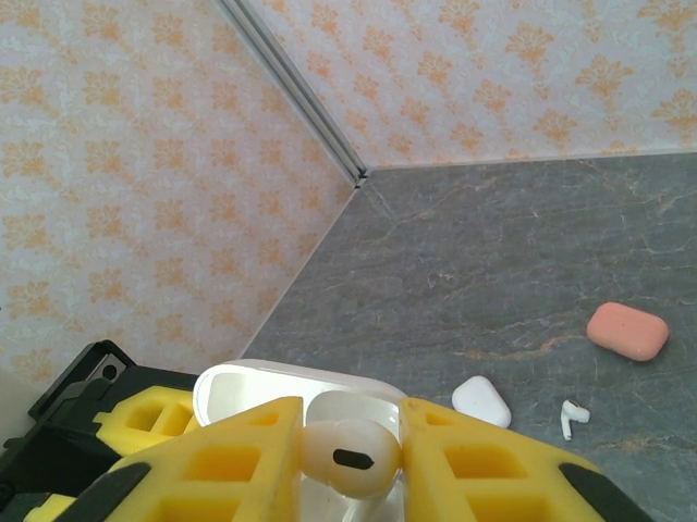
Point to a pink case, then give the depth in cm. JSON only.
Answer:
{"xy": [627, 331], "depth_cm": 37.6}

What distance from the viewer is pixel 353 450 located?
0.267 ft

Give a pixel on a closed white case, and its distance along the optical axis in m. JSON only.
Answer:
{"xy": [481, 401], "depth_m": 0.411}

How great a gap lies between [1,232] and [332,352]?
46.1 centimetres

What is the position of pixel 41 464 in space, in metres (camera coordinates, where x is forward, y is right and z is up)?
(0.130, -0.096, -0.064)

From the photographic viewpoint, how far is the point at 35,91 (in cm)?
55.5

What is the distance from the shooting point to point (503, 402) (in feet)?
1.327

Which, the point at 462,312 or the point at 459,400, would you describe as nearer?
the point at 459,400

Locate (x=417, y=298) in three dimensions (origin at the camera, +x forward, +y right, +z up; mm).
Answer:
(571, 87, -55)

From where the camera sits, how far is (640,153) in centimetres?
52.3

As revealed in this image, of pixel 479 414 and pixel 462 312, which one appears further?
pixel 462 312

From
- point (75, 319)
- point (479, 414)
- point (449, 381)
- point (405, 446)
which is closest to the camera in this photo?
point (405, 446)

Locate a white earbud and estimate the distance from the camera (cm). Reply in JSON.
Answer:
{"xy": [349, 455], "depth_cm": 8.1}

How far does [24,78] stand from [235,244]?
37.3 cm

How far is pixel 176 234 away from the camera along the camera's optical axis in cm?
70.0

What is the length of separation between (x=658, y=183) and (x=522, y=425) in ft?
1.042

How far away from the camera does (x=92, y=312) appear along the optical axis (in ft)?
2.060

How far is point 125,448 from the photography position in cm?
12.4

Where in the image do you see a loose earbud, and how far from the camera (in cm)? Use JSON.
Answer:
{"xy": [572, 413], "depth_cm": 36.8}

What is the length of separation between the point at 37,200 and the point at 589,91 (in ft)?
2.392

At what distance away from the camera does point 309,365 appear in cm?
60.3
